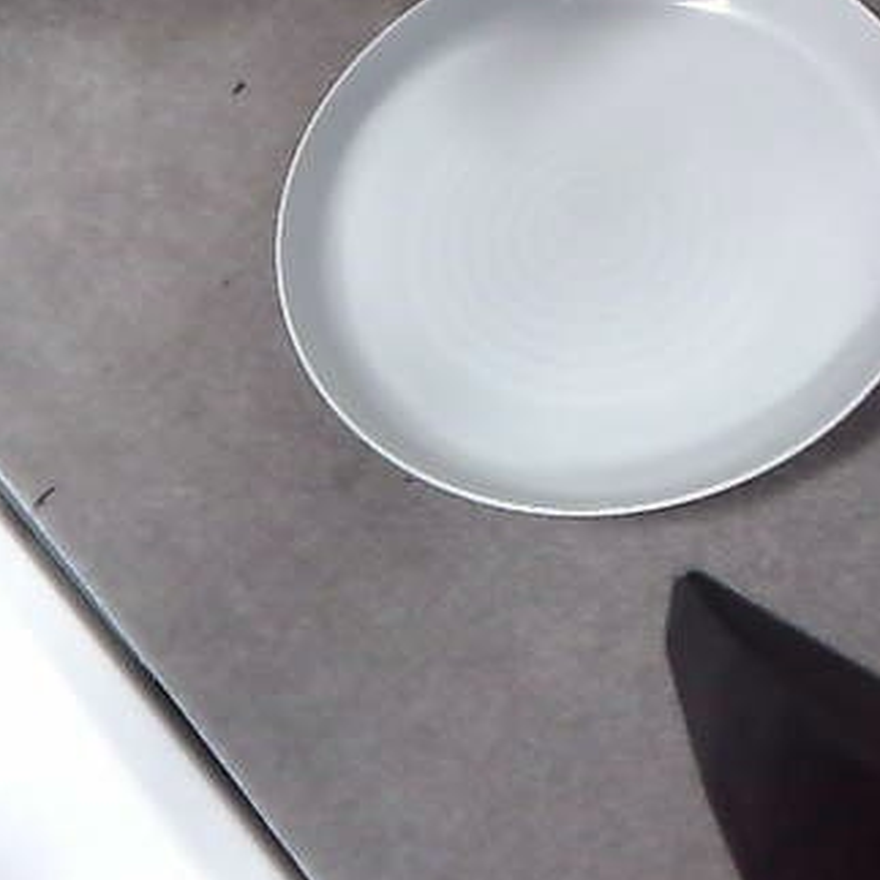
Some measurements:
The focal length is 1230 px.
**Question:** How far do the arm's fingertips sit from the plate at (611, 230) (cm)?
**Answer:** 26.3 cm.

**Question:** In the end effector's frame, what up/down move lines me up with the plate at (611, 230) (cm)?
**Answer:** 3.4 cm down.

